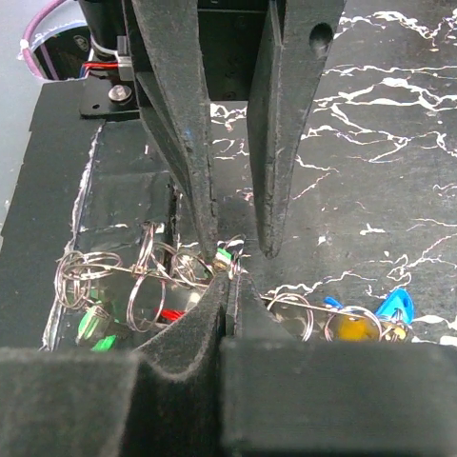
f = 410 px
Query: Compute the distance along the gripper's forward axis from the finger tips to the blue tag at (396, 304).
Result: 4.0 cm
Query: Which direction, left or right, aligns the end effector with the blue tag at (396, 304)?
Result: right
